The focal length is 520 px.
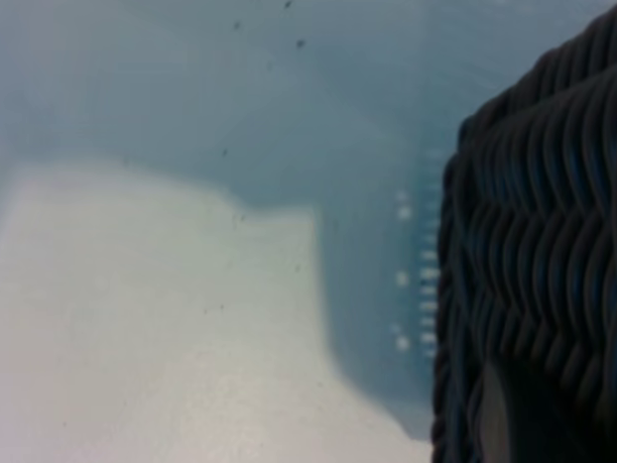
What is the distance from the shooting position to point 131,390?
0.198 meters

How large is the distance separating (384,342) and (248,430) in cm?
6.2

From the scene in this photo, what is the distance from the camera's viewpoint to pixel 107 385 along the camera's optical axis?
0.650ft

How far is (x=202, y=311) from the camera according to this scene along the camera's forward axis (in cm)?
19.6

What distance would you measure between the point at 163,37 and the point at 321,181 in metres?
0.075

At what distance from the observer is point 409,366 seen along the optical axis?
0.662 ft

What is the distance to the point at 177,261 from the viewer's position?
194 mm

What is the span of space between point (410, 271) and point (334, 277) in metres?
0.029

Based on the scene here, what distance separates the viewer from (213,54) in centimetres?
18.6

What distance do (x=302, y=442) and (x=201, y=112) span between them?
0.427 feet

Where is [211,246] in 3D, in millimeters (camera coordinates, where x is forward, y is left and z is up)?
(193, 36, -6)

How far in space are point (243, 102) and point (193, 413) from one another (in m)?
0.117

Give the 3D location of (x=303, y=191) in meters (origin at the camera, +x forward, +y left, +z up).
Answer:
(0.192, 0.002, 0.015)

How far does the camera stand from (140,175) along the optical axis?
0.190 meters

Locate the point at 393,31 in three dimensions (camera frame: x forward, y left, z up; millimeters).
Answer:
(187, -31, 73)

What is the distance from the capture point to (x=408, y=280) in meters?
0.198

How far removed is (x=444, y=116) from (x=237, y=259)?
0.306 ft

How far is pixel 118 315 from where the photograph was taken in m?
0.195
